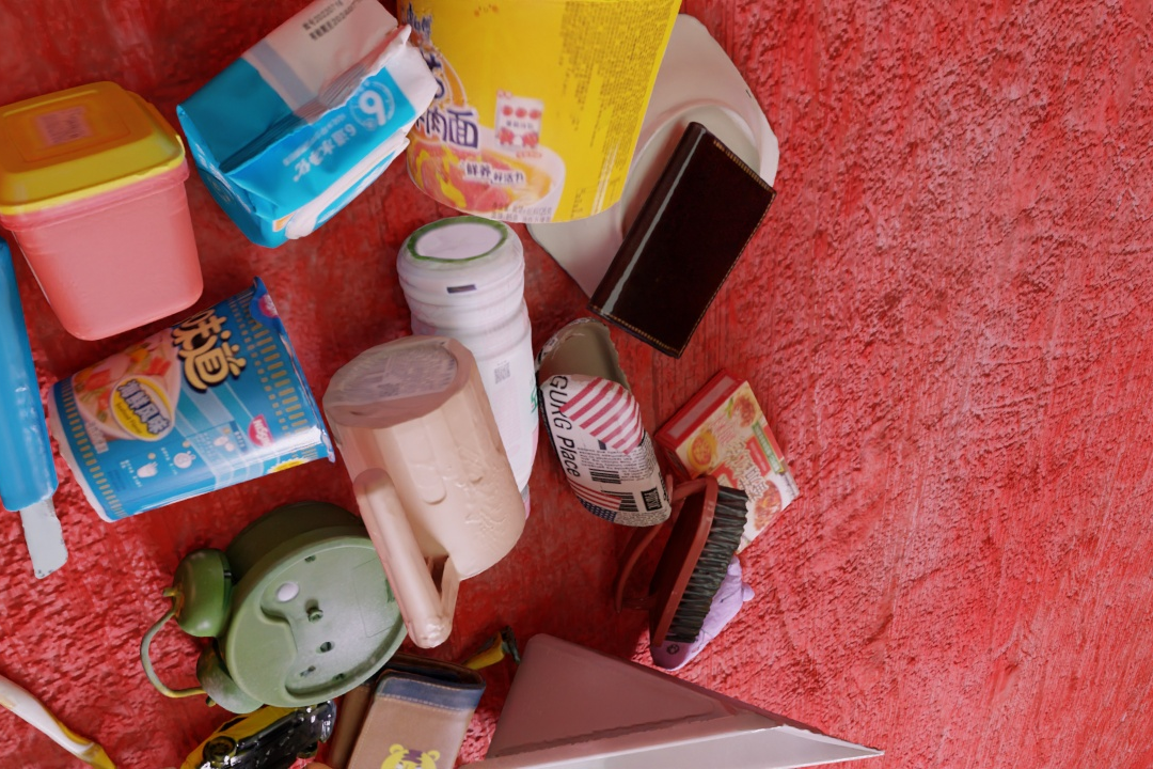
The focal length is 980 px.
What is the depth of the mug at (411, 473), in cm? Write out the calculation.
Endpoints: (350, 361), (449, 636)
Real size ≈ 14.8 cm
Size in pixels = √((449 − 350)² + (636 − 361)²) = 292 px
Depth = focal length × real size ÷ size in pixels = 980 × 14.8 ÷ 292 = 49.7 cm
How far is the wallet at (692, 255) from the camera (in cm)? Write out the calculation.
Endpoints: (736, 154), (631, 334)
Real size ≈ 12.5 cm
Size in pixels = √((736 − 631)² + (334 − 154)²) = 208 px
Depth = focal length × real size ÷ size in pixels = 980 × 12.5 ÷ 208 = 58.9 cm
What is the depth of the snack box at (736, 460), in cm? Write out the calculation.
Endpoints: (690, 399), (778, 515)
Real size ≈ 11.2 cm
Size in pixels = √((778 − 690)² + (515 − 399)²) = 146 px
Depth = focal length × real size ÷ size in pixels = 980 × 11.2 ÷ 146 = 75.2 cm
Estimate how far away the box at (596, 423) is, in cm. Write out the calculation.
Endpoints: (565, 325), (638, 527)
Real size ≈ 13.7 cm
Size in pixels = √((638 − 565)² + (527 − 325)²) = 215 px
Depth = focal length × real size ÷ size in pixels = 980 × 13.7 ÷ 215 = 62.4 cm
